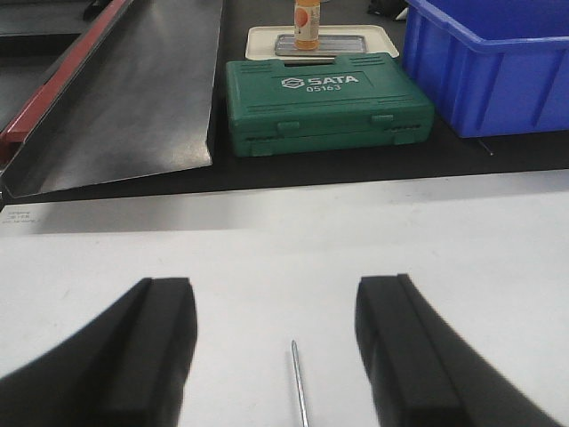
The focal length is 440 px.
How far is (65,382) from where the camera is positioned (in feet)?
0.238

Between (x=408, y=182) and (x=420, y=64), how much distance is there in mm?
297

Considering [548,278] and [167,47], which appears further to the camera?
[167,47]

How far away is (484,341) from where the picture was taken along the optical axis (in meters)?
0.498

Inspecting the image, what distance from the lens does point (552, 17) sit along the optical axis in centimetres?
97.4

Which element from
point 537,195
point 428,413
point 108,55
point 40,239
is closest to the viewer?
point 428,413

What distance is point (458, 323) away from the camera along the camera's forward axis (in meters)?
0.518

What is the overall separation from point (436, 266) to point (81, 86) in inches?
30.99

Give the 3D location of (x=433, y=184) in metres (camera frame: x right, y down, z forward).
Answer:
(0.263, -0.016, 0.735)

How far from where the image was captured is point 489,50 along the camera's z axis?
65.7 cm

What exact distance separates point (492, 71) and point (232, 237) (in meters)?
0.479

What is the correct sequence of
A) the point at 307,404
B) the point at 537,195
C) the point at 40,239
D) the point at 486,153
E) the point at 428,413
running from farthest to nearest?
the point at 486,153, the point at 537,195, the point at 40,239, the point at 307,404, the point at 428,413

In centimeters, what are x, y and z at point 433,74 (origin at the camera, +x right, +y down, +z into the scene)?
(29.9, -22.8, 83.9)

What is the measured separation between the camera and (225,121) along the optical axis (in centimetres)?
80.6

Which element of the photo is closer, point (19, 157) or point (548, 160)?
point (19, 157)

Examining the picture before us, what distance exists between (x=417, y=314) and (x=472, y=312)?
0.491 metres

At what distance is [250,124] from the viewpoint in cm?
70.5

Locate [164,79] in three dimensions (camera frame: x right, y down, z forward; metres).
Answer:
(-0.238, -0.246, 0.942)

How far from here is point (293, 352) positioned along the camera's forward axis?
19.20 inches

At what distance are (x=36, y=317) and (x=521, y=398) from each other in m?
0.580

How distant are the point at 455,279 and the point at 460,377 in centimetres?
53.7

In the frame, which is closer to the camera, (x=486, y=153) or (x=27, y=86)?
(x=486, y=153)

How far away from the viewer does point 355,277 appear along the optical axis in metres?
0.577
